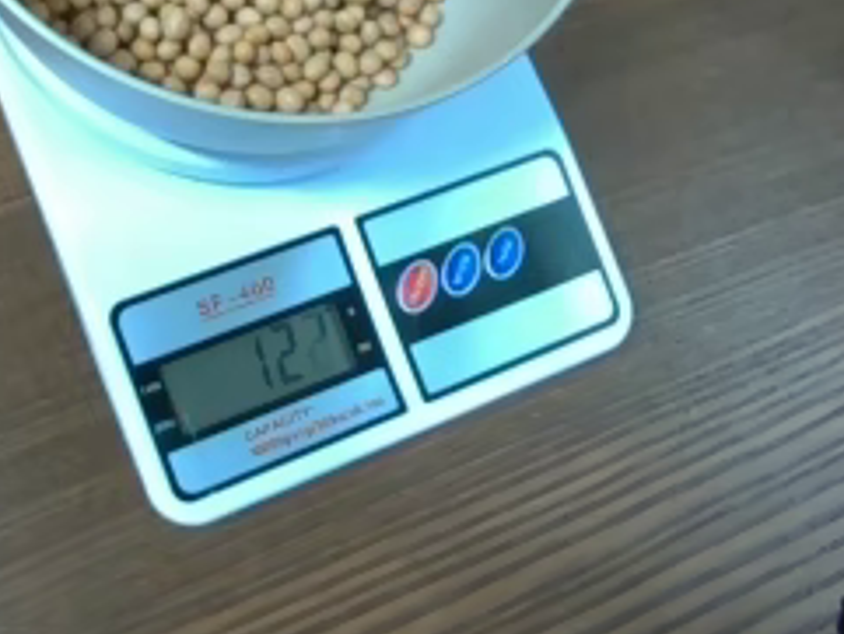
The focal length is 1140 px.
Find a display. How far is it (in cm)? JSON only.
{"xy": [281, 355], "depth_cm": 31.3}
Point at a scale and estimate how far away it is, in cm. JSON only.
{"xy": [327, 295], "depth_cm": 31.6}
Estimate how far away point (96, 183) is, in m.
0.307
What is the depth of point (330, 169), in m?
0.321
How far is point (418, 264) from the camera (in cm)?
32.5
